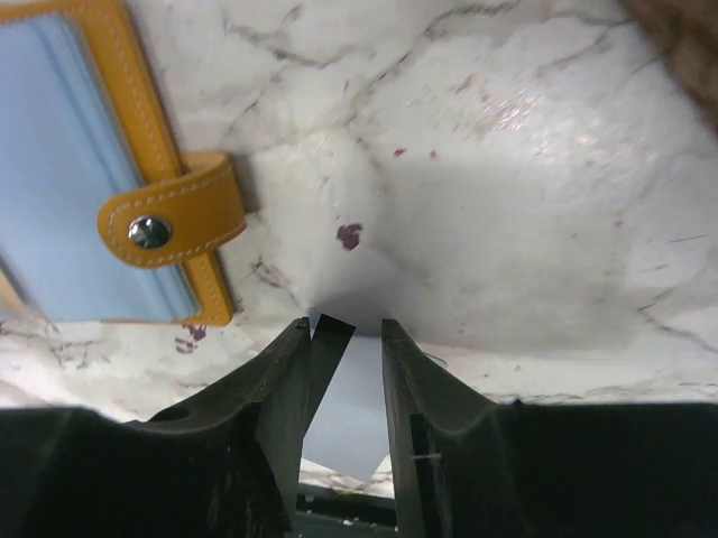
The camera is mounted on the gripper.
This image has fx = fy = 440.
Q1. What's the z-distance of the surface at (14, 343) from the camera? (in centimetres) Number only.
A1. 20.0

Q2. Is the surface at (668, 250) farther from the camera than the surface at (158, 386)? Answer yes or no.
A2. No.

Q3. Estimate depth: the surface at (186, 98). (in centimetres) Number only.
A3. 12.1

Q4. Camera-to-surface at (646, 146) range? (in centimetres) Number only.
A4. 10.5

Q5. Compute the depth of the surface at (503, 73) in camera coordinates. (in centimetres) Number only.
A5. 10.3

Q6. How far away does the surface at (110, 231) sit from the point where this was shot? (in centimetres) Number only.
A6. 10.9

Q7. How far apart are the surface at (158, 386) and the surface at (646, 146) in real space, point to point? (in centimetres) Number only.
A7. 20.1

